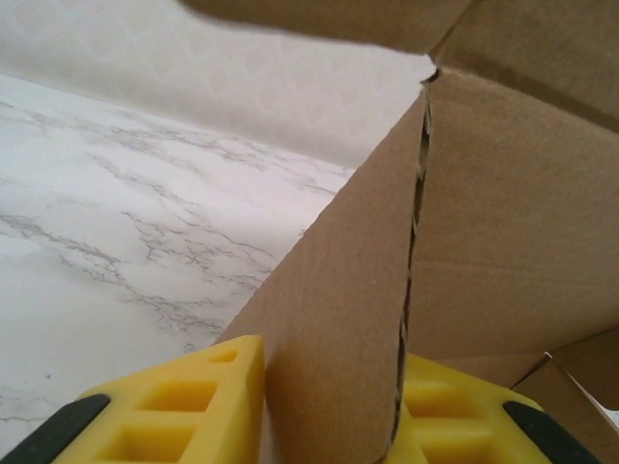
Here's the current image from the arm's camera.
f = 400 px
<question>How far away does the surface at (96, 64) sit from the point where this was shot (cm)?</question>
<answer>42.9</answer>
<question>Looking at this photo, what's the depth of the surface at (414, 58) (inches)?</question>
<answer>19.3</answer>
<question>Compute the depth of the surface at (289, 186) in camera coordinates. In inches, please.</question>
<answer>17.5</answer>
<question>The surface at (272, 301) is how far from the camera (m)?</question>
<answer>0.100</answer>
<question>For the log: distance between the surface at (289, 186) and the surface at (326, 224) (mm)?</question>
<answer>363</answer>
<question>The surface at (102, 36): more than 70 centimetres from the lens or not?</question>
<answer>No.</answer>
